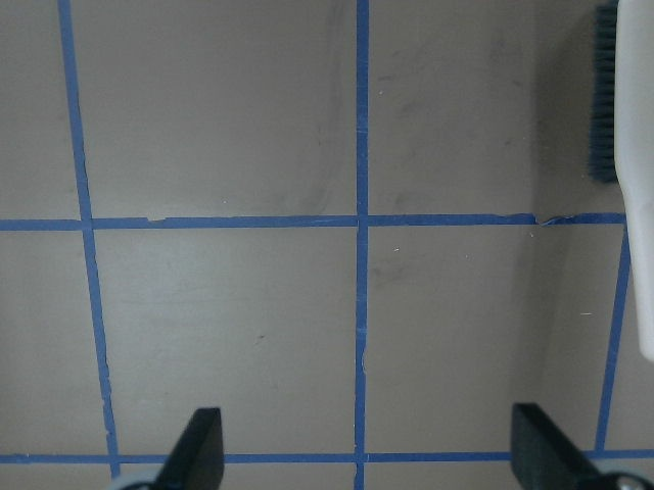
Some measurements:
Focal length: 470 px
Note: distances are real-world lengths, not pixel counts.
direct distance the spot at pixel (502, 106)–the spot at pixel (426, 219):
4.5 inches
the spot at pixel (363, 238)–the spot at pixel (140, 466) distance:
12.7 inches
the spot at pixel (392, 129) ↔ the spot at pixel (276, 374) distance:
9.9 inches
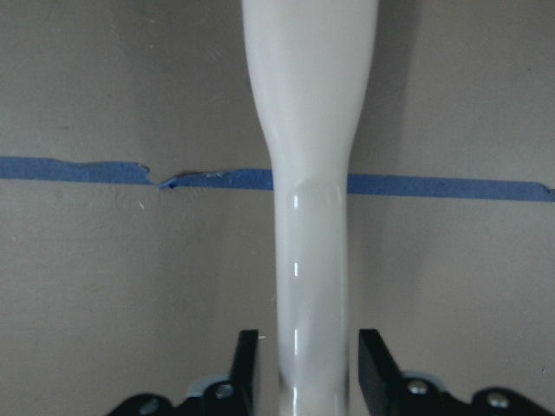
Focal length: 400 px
direct distance the spot at pixel (335, 234)–the spot at pixel (339, 366):
1.7 inches
the spot at pixel (31, 108)–the spot at pixel (459, 245) distance:
8.1 inches
the spot at pixel (97, 42) ↔ the spot at pixel (537, 35) distance:
7.0 inches
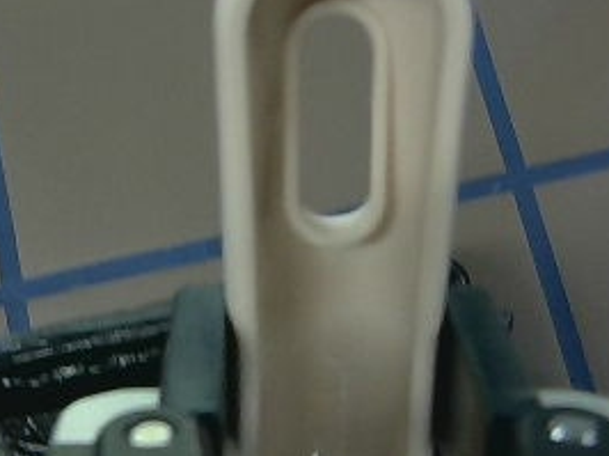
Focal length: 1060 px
direct distance the spot at pixel (37, 8)–the spot at pixel (234, 101):
16.1 inches
the spot at pixel (269, 365)–the spot at pixel (8, 53) distance:
15.3 inches
the spot at pixel (557, 312) ↔ the spot at pixel (250, 335) distance:
14.3 inches
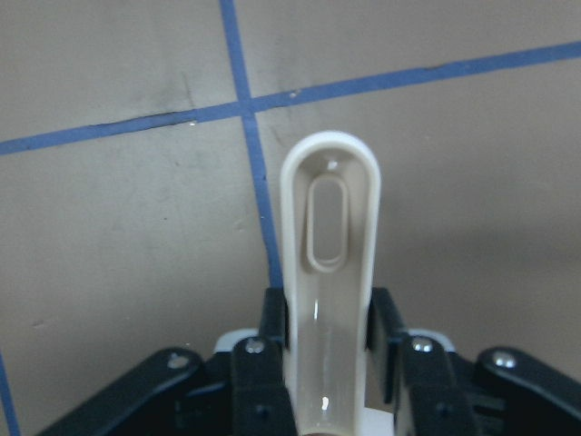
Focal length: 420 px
direct distance the spot at pixel (376, 352)–the spot at pixel (230, 132):
8.1 inches
the spot at pixel (461, 121)–the spot at pixel (152, 317) distance:
10.2 inches
the spot at pixel (330, 395) ↔ the spot at pixel (253, 193) distance:
6.3 inches
